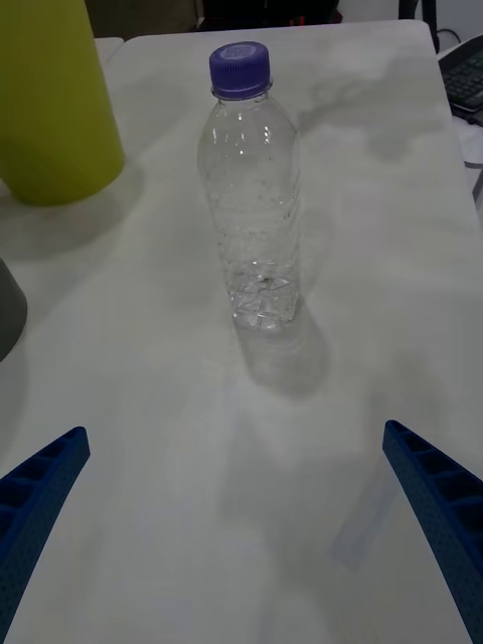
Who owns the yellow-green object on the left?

The photo doesn't show who owns it, so I can't tell.

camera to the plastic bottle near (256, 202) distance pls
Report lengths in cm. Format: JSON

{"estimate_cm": 23.8}

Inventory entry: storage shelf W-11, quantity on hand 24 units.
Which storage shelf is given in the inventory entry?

The entry gives storage shelf W-11.

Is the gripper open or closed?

The gripper is open, with its two fingers well apart.

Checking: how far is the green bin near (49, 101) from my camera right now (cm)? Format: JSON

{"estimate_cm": 40.2}

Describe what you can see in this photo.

A clear plastic bottle with a purple cap stands on a white table, in front of two blue gripper fingers. A yellow-green object and part of a dark grey one are on the left. Part of a black keyboard shows at the upper right.

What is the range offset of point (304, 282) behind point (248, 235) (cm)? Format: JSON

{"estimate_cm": 11.3}

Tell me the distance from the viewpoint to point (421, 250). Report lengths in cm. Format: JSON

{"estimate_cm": 38.0}

